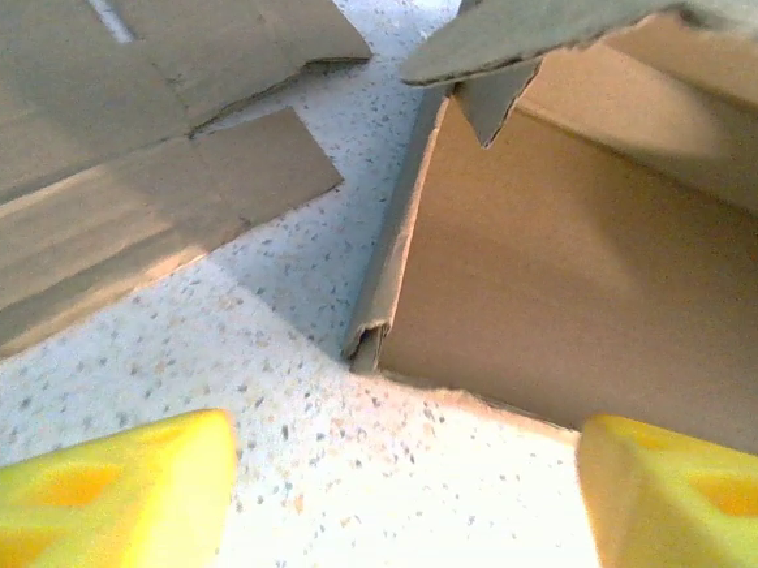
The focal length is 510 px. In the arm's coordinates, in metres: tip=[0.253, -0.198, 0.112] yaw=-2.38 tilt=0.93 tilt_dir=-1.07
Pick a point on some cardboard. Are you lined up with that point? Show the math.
Cardboard: pixel (610, 261)
Going straight down, the gripper lands at: (315, 457)
Offset right in the picture ≈ 0.138 m
Offset up in the picture ≈ 0.092 m
Picture right, in the arm's axes = (cos(yaw), sin(yaw)) = (cos(-2.38), sin(-2.38)) = (-0.724, -0.690)
Picture up, in the arm's axes = (-sin(yaw), cos(yaw)) = (0.690, -0.724)
Move = offset right × picture right + offset up × picture up = 0.138 × (-0.724, -0.690) + 0.092 × (0.690, -0.724) = (-0.036, -0.162) m
New position = tip + move = (0.253, -0.198) + (-0.036, -0.162) = (0.217, -0.360) m
Length of the move = √((-0.036)² + (-0.162)²) = 0.166 m
Lined up (within 0.02 m)? 0.166 ≥ 0.02, so no
